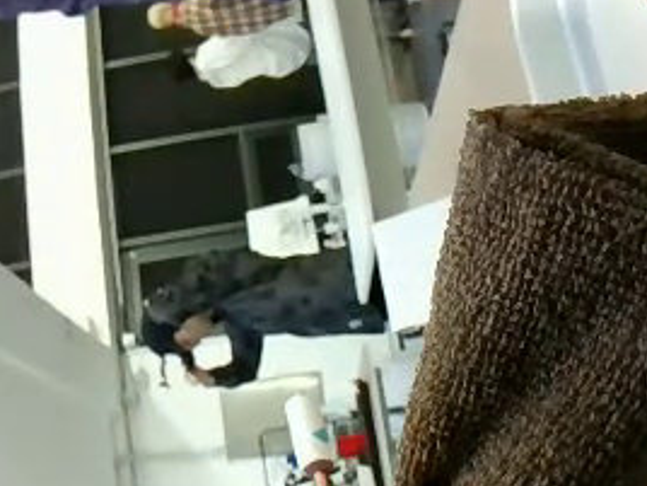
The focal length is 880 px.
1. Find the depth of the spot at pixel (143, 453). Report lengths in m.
around 6.224 meters
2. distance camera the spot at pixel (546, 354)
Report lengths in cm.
around 10.4 centimeters
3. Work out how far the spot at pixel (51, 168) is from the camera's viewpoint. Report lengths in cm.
around 640.9 centimeters
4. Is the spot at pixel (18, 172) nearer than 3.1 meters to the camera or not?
no
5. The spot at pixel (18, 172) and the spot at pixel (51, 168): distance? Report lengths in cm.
around 28.4 centimeters
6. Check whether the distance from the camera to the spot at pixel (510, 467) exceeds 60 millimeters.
yes
